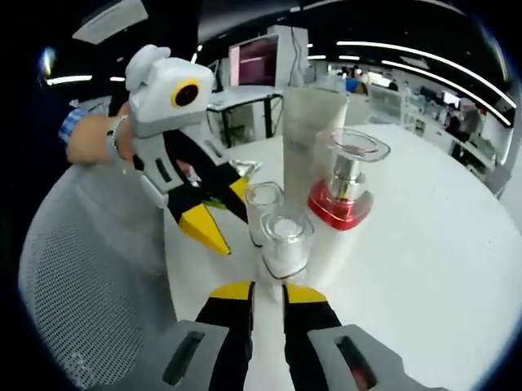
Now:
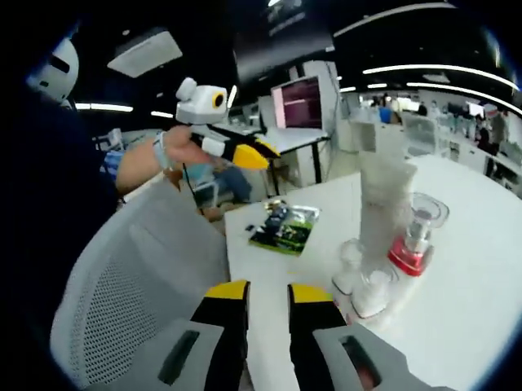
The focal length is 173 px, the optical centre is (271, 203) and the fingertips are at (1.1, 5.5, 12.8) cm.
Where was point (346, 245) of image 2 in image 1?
[257, 188]
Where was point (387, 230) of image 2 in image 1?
[309, 173]
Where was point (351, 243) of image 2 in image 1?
[265, 186]
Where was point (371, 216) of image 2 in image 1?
[295, 159]
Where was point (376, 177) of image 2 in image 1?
[300, 109]
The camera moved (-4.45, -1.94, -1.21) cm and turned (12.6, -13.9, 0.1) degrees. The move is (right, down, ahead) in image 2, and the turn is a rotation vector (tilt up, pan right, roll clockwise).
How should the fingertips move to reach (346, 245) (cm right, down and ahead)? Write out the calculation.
In image 1: (257, 188)
Lens distortion: too large to triangulate
Estimated depth ~ 13.8 cm
Right of the camera ~ 6.5 cm
Down from the camera ~ 3.7 cm
Offset = (right, down, depth) - fingertips = (6.5, 3.7, 13.8) - (1.1, 5.5, 12.8) = (5.4, -1.8, 1.0) cm
Between the fingers? no
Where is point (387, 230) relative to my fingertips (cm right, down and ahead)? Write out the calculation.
In image 1: (309, 173)
Lens distortion: too large to triangulate
Estimated depth ~ 13.4 cm
Right of the camera ~ 10.9 cm
Down from the camera ~ 2.5 cm
Offset = (right, down, depth) - fingertips = (10.9, 2.5, 13.4) - (1.1, 5.5, 12.8) = (9.8, -3.0, 0.6) cm
Between the fingers? no
